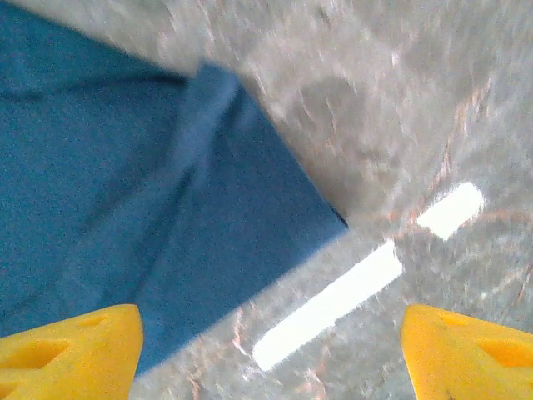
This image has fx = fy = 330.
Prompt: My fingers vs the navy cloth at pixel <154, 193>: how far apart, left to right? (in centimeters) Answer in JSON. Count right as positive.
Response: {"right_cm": -6.7}

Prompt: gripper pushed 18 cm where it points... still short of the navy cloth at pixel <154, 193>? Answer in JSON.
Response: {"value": false}

